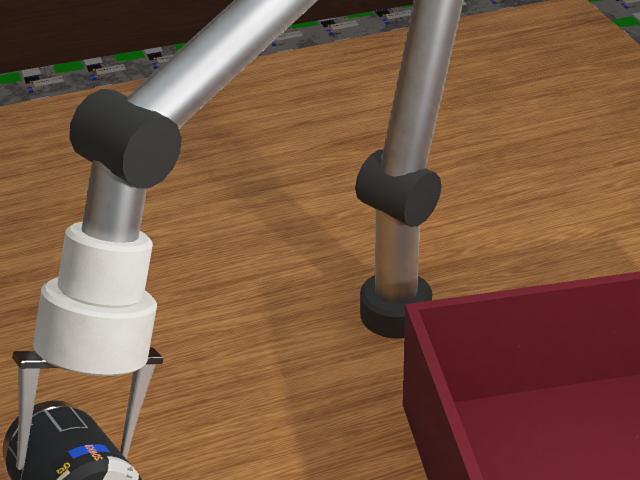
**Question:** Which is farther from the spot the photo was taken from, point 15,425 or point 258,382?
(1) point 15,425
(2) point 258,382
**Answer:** 2

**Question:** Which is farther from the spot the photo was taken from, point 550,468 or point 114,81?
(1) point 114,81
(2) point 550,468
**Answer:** 1

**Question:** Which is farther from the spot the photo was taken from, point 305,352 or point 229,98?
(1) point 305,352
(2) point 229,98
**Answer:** 2

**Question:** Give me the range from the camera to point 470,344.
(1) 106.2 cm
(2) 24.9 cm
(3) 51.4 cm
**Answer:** 1

